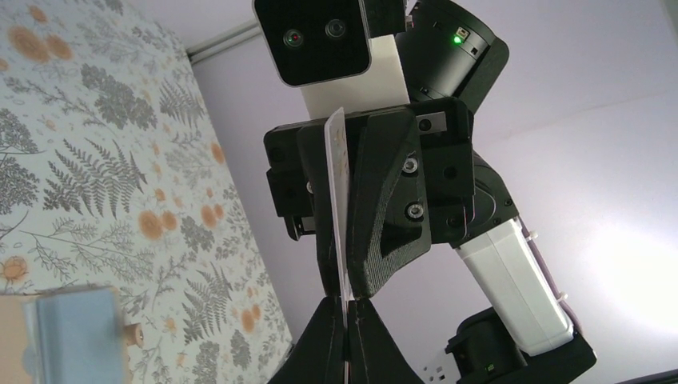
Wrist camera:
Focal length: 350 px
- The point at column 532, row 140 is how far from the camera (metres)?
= 0.722
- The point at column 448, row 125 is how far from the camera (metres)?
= 0.163
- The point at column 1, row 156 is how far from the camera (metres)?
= 0.308
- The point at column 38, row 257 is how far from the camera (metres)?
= 0.309
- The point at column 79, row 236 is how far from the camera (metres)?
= 0.353
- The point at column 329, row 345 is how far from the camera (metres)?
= 0.067
